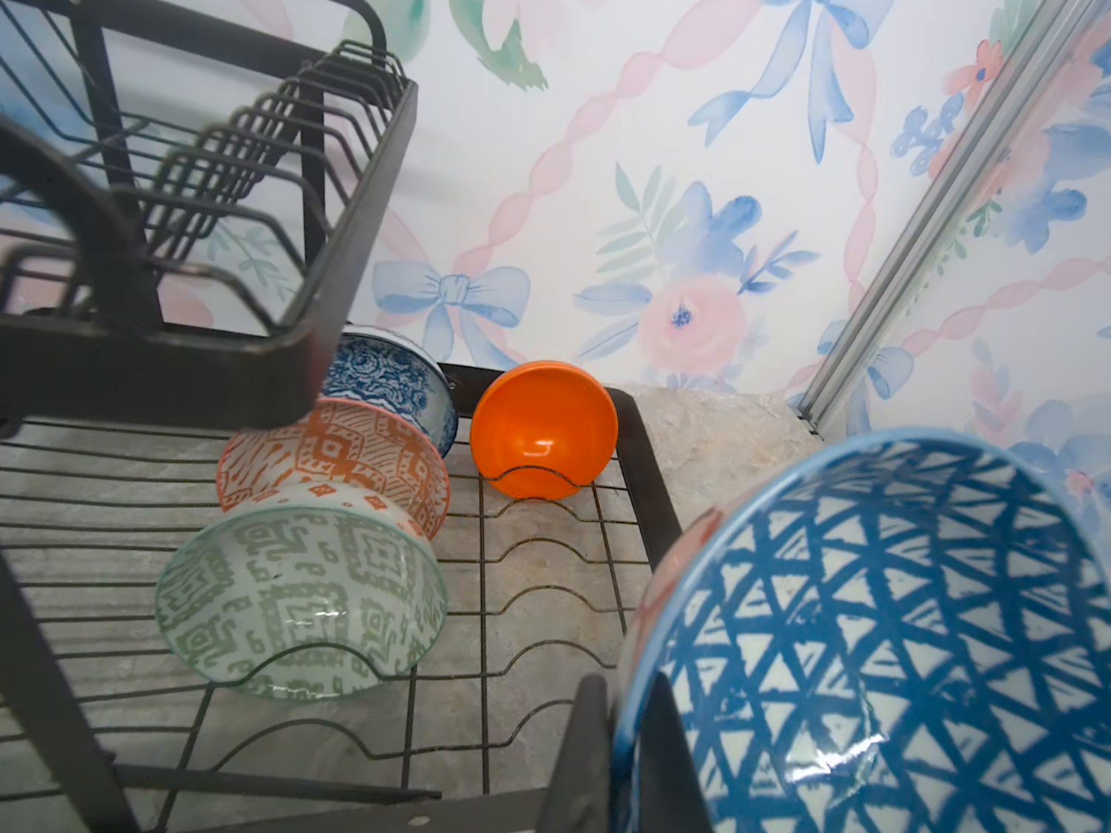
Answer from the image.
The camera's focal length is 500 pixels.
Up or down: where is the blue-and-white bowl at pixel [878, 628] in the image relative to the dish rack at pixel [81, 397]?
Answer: Down.
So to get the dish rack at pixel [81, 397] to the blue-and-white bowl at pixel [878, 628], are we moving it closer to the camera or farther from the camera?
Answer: Farther.
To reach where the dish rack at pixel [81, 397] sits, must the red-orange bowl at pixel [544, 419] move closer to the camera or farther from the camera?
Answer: Closer.
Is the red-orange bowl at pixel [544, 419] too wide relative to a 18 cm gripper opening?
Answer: No.
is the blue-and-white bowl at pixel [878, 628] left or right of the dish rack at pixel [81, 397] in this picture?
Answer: Right.
